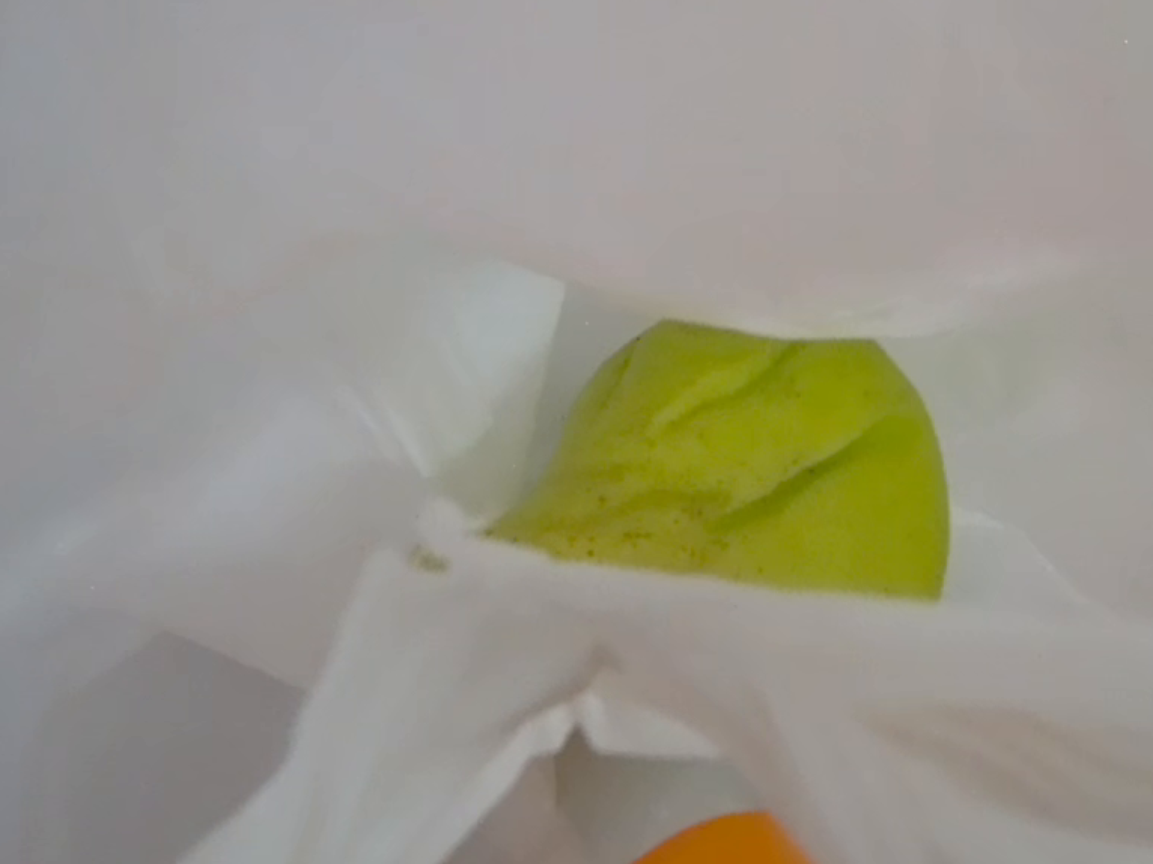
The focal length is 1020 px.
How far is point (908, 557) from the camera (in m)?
0.149
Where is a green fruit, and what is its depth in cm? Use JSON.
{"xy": [747, 458], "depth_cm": 14.0}
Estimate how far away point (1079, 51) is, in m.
0.244
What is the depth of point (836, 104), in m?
0.228
